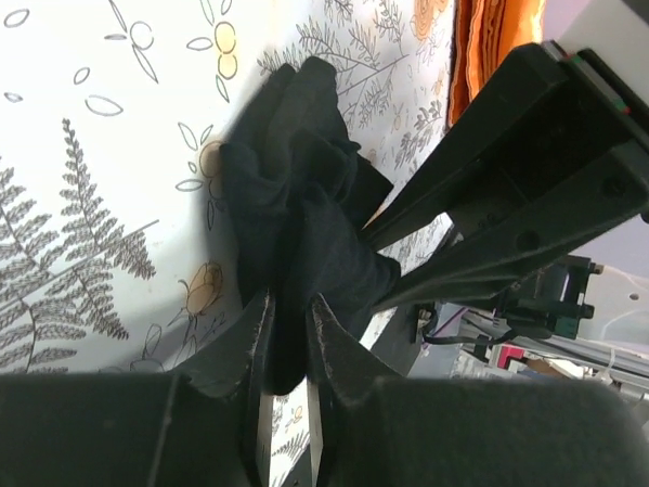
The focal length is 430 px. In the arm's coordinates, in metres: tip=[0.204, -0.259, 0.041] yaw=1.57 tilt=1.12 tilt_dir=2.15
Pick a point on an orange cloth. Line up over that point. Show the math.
Orange cloth: pixel (498, 16)
Going straight down, the gripper lands at: (234, 285)
Error right in the image ≈ 0.291 m
Error up in the image ≈ 0.124 m
Image right, in the arm's axes = (cos(yaw), sin(yaw)) = (cos(1.57), sin(1.57)) = (0.001, 1.000)
Image up, in the arm's axes = (-sin(yaw), cos(yaw)) = (-1.000, 0.001)
Move = error right × image right + error up × image up = 0.291 × (0.001, 1.000) + 0.124 × (-1.000, 0.001) = (-0.124, 0.291) m
Target = tip + move = (0.204, -0.259) + (-0.124, 0.291) = (0.080, 0.032) m
Length of the move = √((-0.124)² + 0.291²) = 0.316 m
Already lined up (within 0.02 m)? 0.316 ≥ 0.02, so no
